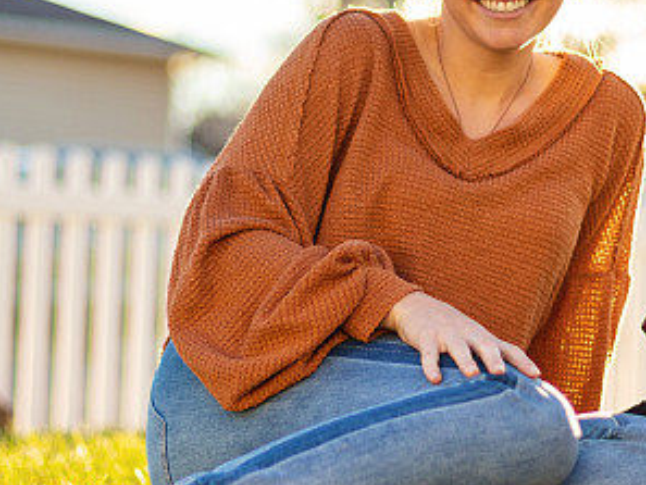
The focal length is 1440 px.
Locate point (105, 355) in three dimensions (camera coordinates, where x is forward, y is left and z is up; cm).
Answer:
(721, 107, -55)

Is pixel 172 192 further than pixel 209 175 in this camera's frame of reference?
Yes

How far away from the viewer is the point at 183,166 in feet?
23.9

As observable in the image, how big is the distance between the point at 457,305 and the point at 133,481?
1453 millimetres

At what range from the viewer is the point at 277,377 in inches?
115

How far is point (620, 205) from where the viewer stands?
346 centimetres

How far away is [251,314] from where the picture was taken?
2954mm

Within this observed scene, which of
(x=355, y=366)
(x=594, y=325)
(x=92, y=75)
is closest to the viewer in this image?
(x=355, y=366)

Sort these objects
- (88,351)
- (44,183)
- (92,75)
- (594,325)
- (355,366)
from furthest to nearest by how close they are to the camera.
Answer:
(92,75) → (88,351) → (44,183) → (594,325) → (355,366)

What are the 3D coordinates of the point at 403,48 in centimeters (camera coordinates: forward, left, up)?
(332, -19, 45)

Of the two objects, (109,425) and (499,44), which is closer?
(499,44)

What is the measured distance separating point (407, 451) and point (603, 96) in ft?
4.09

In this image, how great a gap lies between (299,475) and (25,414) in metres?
4.72

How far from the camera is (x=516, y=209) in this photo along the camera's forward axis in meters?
3.22

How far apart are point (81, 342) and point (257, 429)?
14.3 ft

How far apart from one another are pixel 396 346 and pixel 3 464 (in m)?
1.94

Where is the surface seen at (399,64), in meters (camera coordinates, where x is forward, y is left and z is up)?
(3.30, -0.18, 0.41)

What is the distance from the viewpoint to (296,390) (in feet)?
9.60

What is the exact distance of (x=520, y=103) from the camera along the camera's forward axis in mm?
3344

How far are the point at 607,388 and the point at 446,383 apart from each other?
15.5 ft

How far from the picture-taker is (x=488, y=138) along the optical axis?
10.7 ft

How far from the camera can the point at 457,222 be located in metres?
3.20

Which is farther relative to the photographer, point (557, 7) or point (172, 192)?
point (172, 192)
